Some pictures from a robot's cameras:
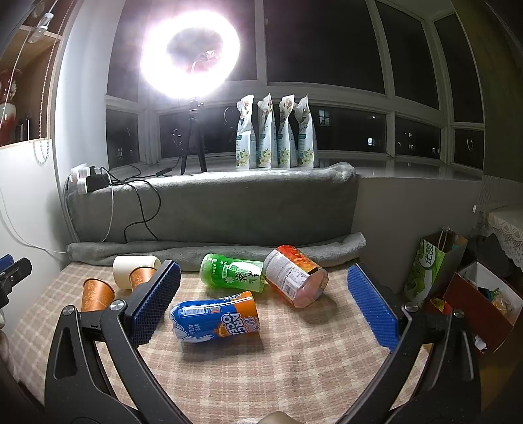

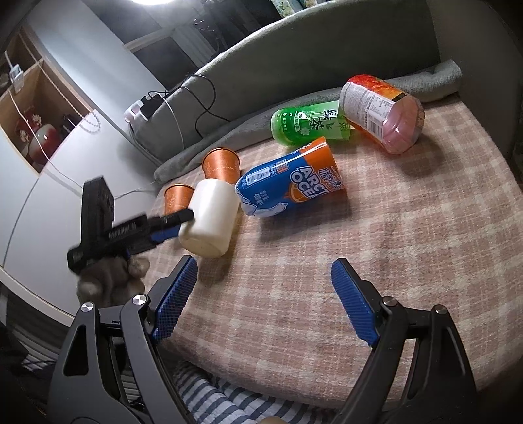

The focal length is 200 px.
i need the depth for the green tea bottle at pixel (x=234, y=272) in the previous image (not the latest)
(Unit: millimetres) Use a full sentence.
The distance from the camera to the green tea bottle at pixel (x=234, y=272) in the previous image (not the latest) is 339 millimetres.
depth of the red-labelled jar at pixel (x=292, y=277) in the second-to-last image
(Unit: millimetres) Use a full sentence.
The range from the camera to the red-labelled jar at pixel (x=292, y=277) in the second-to-last image is 295 millimetres.
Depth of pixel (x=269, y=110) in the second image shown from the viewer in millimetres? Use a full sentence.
Pixel (x=269, y=110) in the second image shown is at a depth of 365 millimetres.
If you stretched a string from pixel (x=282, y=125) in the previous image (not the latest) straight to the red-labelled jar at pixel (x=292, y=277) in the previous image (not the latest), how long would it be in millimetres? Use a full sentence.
A straight line from pixel (x=282, y=125) in the previous image (not the latest) to the red-labelled jar at pixel (x=292, y=277) in the previous image (not the latest) would be 437 millimetres long.
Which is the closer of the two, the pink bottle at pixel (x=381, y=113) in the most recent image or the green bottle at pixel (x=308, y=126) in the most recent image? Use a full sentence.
For the pink bottle at pixel (x=381, y=113) in the most recent image versus the green bottle at pixel (x=308, y=126) in the most recent image, closer to the camera is the pink bottle.
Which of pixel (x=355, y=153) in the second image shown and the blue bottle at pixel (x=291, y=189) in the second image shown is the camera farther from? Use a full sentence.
Between pixel (x=355, y=153) in the second image shown and the blue bottle at pixel (x=291, y=189) in the second image shown, the object deeper in the scene is pixel (x=355, y=153) in the second image shown.
